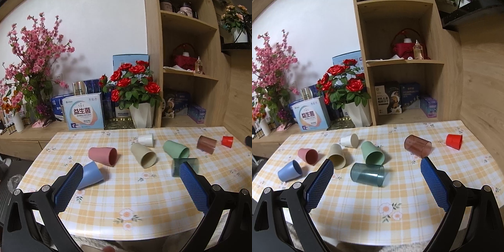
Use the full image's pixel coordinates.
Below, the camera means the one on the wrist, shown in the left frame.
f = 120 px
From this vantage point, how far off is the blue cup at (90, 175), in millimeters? 340 mm
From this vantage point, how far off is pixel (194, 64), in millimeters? 688 mm
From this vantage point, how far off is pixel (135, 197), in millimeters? 317 mm
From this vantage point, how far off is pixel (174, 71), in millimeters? 555 mm
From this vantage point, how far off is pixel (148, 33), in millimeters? 682 mm
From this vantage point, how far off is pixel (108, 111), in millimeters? 912 mm
